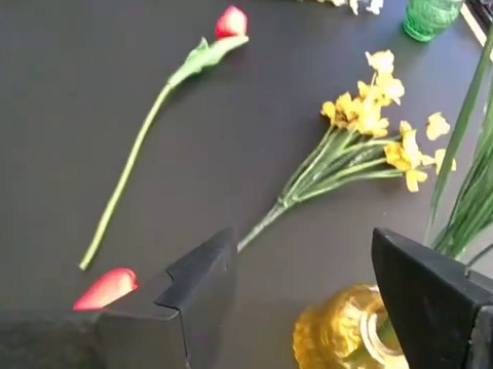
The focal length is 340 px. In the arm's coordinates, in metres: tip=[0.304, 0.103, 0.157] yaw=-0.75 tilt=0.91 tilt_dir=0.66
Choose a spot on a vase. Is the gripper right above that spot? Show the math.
Vase: pixel (350, 328)
Spot straight below the gripper: (247, 321)
Gap right in the picture ≈ 0.050 m
Gap up in the picture ≈ -0.014 m
Picture right, in the arm's axes = (cos(yaw), sin(yaw)) = (cos(-0.75), sin(-0.75)) = (0.732, -0.682)
Picture up, in the arm's axes = (-sin(yaw), cos(yaw)) = (0.682, 0.732)
Move = gap right * picture right + gap up * picture up = 0.050 * (0.732, -0.682) + (-0.014) * (0.682, 0.732) = (0.027, -0.044) m
New position = tip + move = (0.304, 0.103) + (0.027, -0.044) = (0.331, 0.059) m
Length of the move = sqrt(0.027^2 + (-0.044)^2) = 0.052 m
Lined up (within 0.02 m)? 0.052 >= 0.02, so no
